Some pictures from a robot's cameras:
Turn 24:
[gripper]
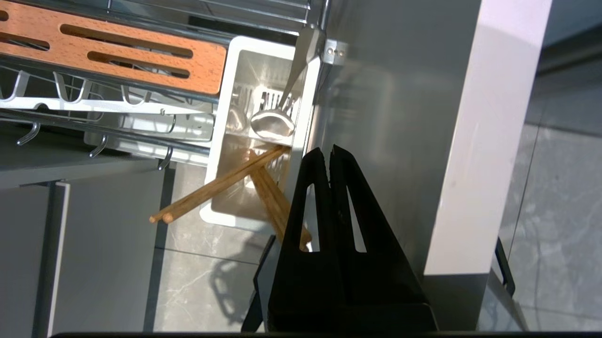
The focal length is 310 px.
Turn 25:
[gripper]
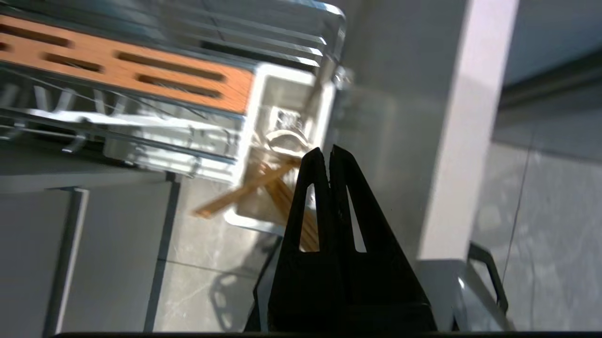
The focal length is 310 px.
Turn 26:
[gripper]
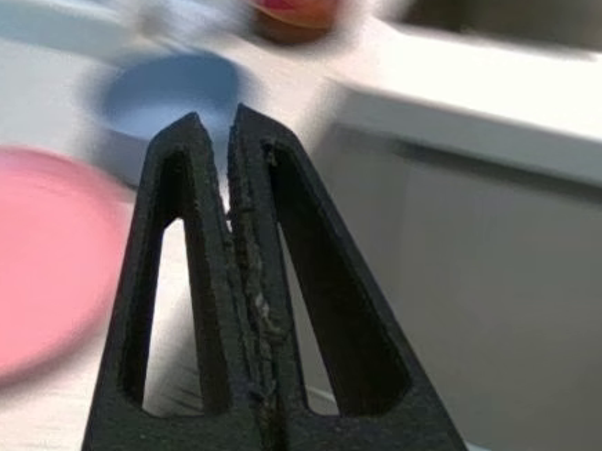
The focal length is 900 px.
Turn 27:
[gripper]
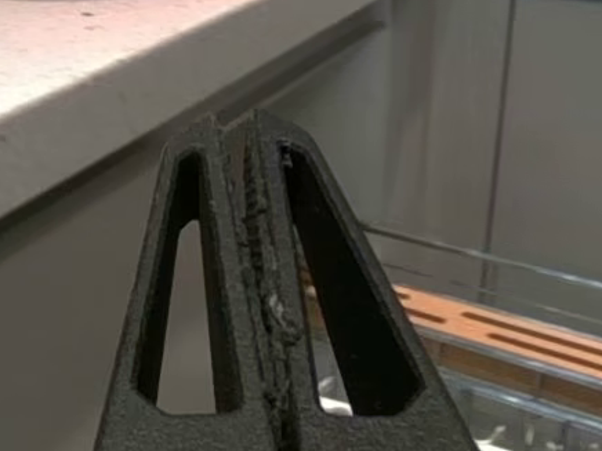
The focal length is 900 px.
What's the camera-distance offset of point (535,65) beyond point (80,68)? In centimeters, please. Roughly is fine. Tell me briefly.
Just about 41 cm.

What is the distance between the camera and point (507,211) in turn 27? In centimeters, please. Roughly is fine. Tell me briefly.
86 cm or so.

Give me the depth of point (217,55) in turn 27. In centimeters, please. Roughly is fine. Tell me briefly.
It's 46 cm away.

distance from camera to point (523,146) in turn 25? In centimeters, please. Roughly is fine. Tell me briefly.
Approximately 89 cm.

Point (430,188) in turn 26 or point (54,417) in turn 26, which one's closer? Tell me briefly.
Pretty sure it's point (54,417) in turn 26.

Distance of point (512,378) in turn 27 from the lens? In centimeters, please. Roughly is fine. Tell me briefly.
Maybe 68 cm.

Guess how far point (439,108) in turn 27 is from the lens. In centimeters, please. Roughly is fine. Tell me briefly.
I'd estimate 84 cm.

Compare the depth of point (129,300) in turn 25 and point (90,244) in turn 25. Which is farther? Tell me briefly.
That's point (129,300) in turn 25.

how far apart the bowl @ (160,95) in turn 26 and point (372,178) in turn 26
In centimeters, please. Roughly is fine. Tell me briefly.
About 21 cm apart.

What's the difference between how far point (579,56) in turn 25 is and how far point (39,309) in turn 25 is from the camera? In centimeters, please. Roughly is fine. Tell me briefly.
Roughly 8 cm farther from the camera.

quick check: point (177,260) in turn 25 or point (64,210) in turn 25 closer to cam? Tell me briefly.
Point (64,210) in turn 25, I think.

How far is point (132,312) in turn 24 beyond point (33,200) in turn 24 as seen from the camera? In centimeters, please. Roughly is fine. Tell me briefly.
32 cm, approximately.

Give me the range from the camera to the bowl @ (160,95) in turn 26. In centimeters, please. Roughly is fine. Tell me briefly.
About 65 cm.

